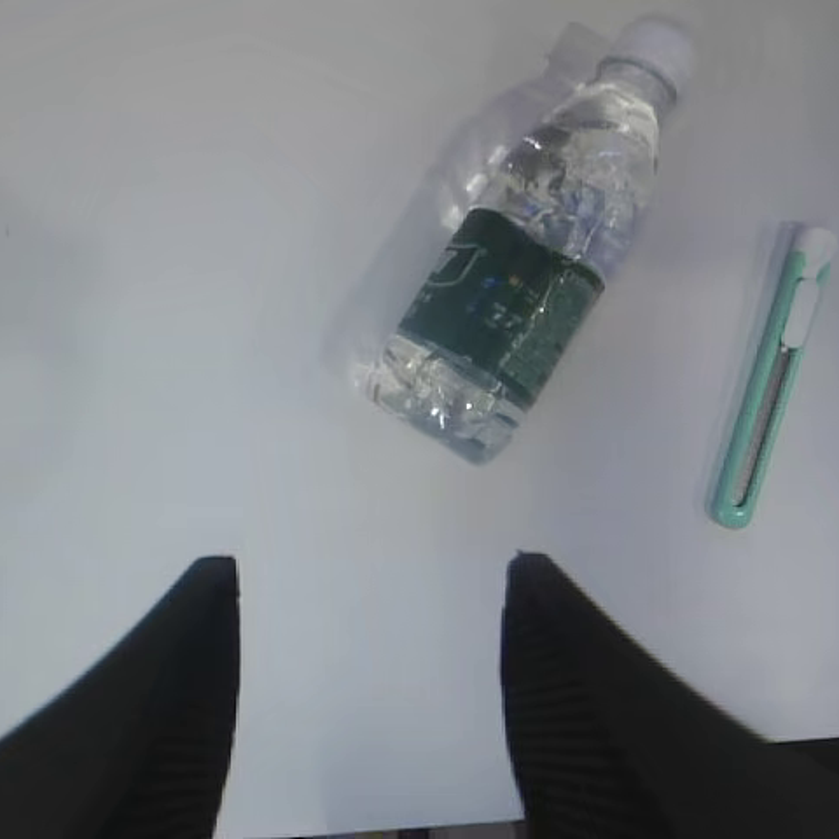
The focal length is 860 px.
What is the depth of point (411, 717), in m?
0.362
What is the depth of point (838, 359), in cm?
36.3
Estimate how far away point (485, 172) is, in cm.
36.4
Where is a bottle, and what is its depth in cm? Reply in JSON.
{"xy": [481, 339], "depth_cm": 30.5}
